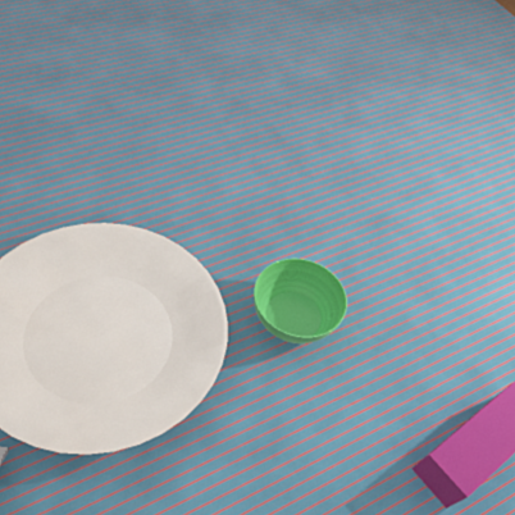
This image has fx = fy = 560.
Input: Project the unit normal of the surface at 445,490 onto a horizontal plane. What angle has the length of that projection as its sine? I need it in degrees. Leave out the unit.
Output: 90
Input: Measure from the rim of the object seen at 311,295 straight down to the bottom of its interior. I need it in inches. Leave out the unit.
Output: 1.4
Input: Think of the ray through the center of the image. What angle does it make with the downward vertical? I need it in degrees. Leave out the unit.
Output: 38
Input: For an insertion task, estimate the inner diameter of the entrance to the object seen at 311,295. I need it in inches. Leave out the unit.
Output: 3.4
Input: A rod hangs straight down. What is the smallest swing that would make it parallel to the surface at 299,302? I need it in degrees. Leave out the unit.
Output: 90
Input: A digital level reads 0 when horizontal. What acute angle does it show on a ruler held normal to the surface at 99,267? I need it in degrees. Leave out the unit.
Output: 71
